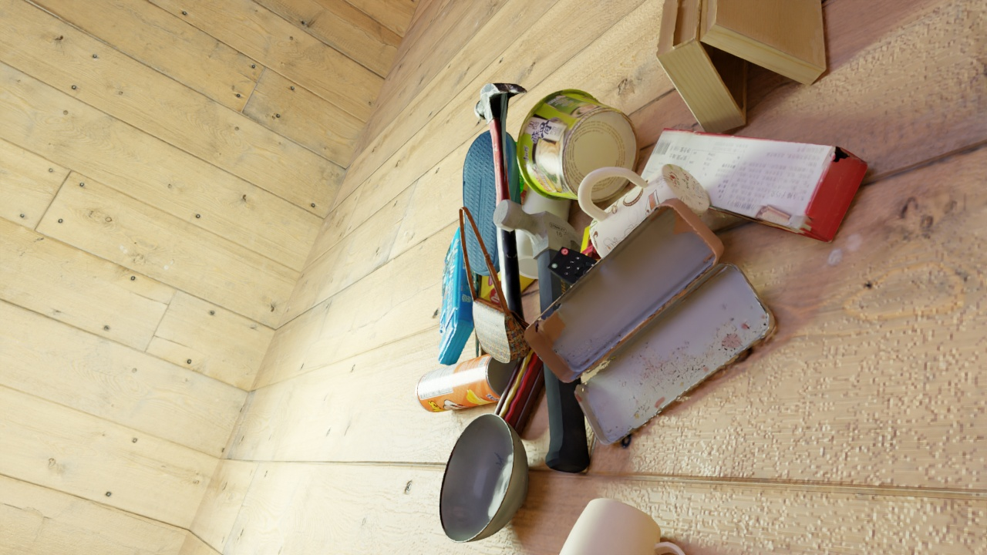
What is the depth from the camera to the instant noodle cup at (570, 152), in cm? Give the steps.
Edge pixels: (516, 145), (637, 145)
True span parallel to the image plane: about 15.5 cm
Span in the image = 637 - 516 = 121 px
Focal length: about 710 px
Distance from the camera = focal length * true span / span in the image = 710 * 15.5 / 121 = 91.0 cm
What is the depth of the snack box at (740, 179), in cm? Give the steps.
Edge pixels: (655, 144), (852, 200)
True span parallel to the image plane: about 20.1 cm
Span in the image = sqrt((852 - 655)^2 + (200 - 144)^2) = 205 px
Distance from the camera = focal length * true span / span in the image = 710 * 20.1 / 205 = 69.6 cm
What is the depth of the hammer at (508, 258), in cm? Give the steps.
Edge pixels: (511, 83), (508, 308)
True span parallel to the image plane: about 28.9 cm
Span in the image = sqrt((511 - 508)^2 + (308 - 83)^2) = 225 px
Distance from the camera = focal length * true span / span in the image = 710 * 28.9 / 225 = 91.2 cm
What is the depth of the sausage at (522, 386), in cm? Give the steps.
Edge pixels: (537, 355), (507, 423)
True span parallel to the image plane: about 9.0 cm
Span in the image = sqrt((537 - 507)^2 + (423 - 355)^2) = 74 px
Distance from the camera = focal length * true span / span in the image = 710 * 9.0 / 74 = 86.4 cm
